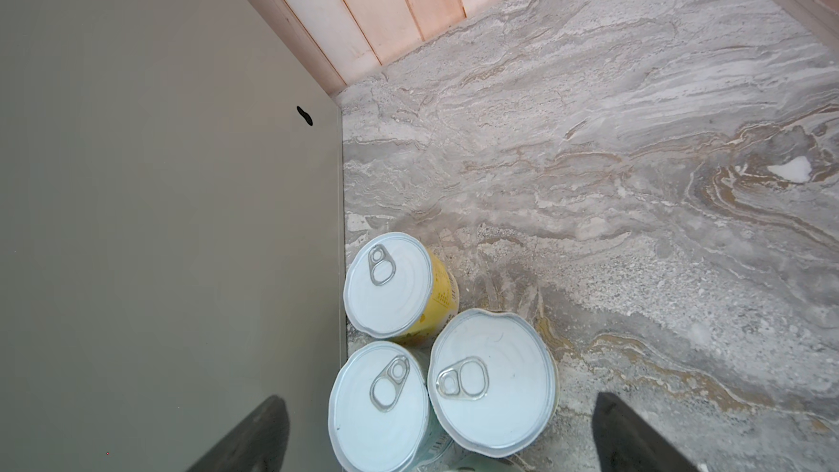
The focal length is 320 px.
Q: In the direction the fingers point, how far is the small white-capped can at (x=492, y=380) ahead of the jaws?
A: About 6.8 cm
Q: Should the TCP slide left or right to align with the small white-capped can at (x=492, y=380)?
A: Right
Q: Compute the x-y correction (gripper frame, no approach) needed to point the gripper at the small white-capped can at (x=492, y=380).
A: 3.5 cm right and 7.0 cm down
